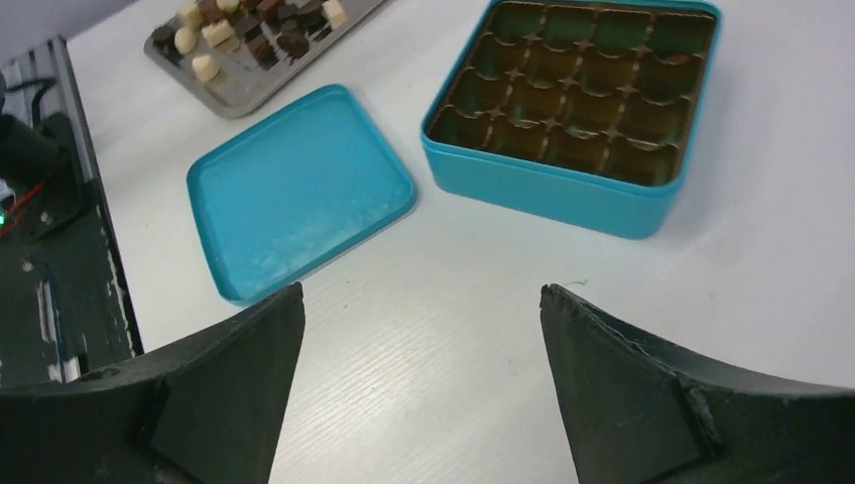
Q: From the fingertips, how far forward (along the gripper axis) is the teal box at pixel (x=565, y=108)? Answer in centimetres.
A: 20.9
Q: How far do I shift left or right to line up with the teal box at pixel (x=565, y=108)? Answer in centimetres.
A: right: 10.9
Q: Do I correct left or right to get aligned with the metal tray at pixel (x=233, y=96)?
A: left
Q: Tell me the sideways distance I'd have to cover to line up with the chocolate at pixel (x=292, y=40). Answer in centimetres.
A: left: 14.7
